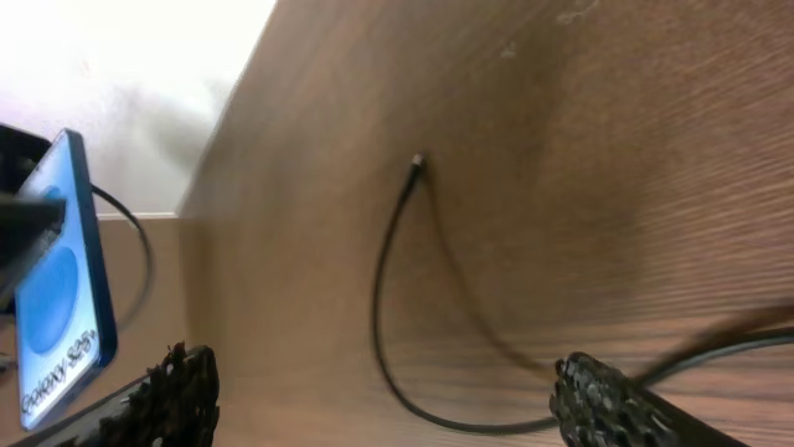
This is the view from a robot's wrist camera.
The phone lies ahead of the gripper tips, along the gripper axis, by 7.7 cm.
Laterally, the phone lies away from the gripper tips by 15.5 cm left.
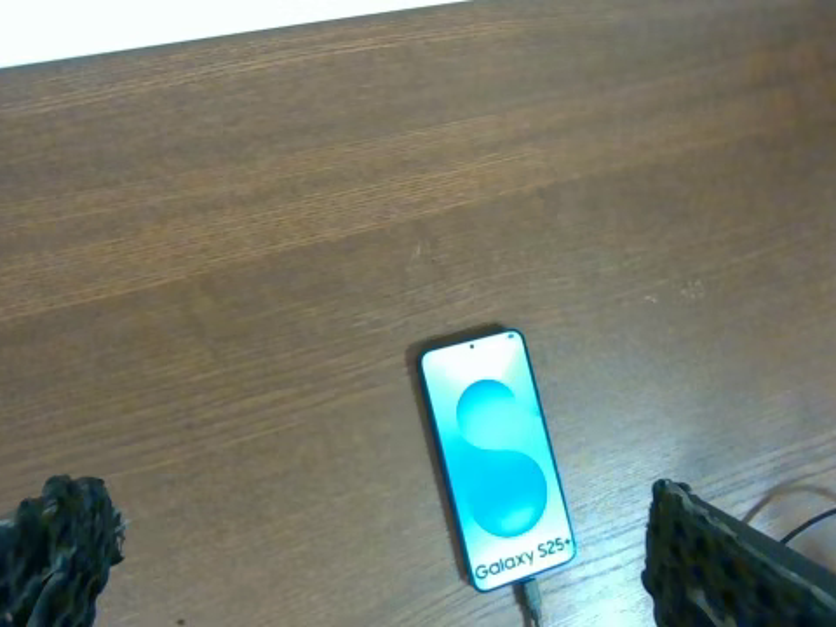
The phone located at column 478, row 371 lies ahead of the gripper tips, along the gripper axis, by 24.7 cm.
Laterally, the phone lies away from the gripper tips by 5.7 cm right.
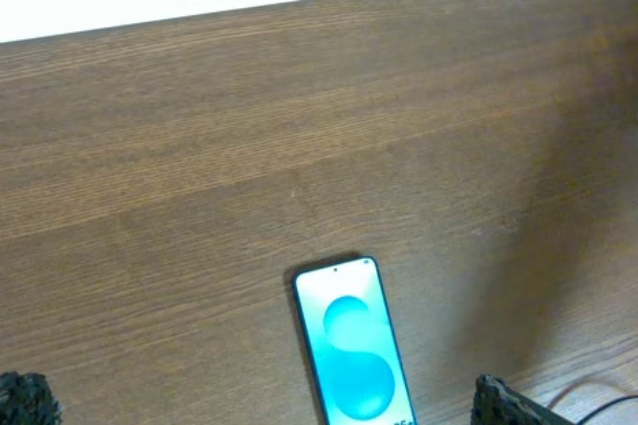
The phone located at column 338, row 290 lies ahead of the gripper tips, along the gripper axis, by 24.3 cm.
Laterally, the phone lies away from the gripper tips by 5.6 cm right.
